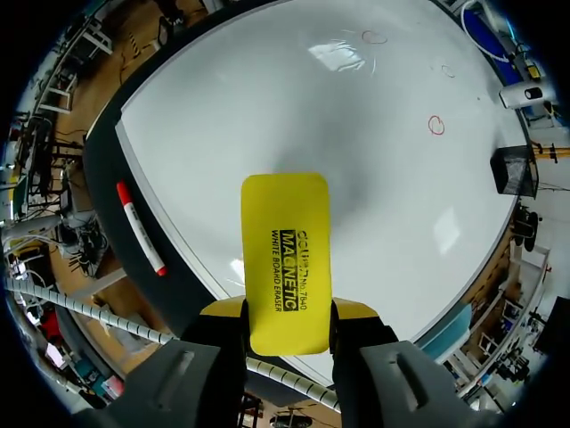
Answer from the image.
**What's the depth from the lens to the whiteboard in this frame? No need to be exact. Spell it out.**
One hundred seventy millimetres.

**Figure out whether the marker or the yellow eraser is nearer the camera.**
The yellow eraser.

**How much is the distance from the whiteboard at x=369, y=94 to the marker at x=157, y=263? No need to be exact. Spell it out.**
Three hundred twenty-nine millimetres.

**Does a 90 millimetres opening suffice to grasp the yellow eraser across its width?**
Yes.

